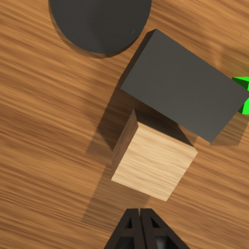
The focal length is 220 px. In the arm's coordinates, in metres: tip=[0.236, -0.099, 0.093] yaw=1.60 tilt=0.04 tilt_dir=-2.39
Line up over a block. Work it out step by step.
Block: pixel (151, 155)
Where the gripper would land: (125, 108)
Error right in the image: about 0.022 m
Error up in the image: about -0.029 m
Image right, in the arm's axes = (cos(yaw), sin(yaw)) = (cos(1.60), sin(1.60)) = (-0.029, 1.000)
Image up, in the arm's axes = (-sin(yaw), cos(yaw)) = (-1.000, -0.029)
Move = error right * image right + error up * image up = 0.022 * (-0.029, 1.000) + (-0.029) * (-1.000, -0.029) = (0.028, 0.023) m
Goal = tip + move = (0.236, -0.099) + (0.028, 0.023) = (0.264, -0.076) m
Length of the move = sqrt(0.028^2 + 0.023^2) = 0.036 m
Lined up before the move (within 0.02 m)? 0.036 >= 0.02, so no
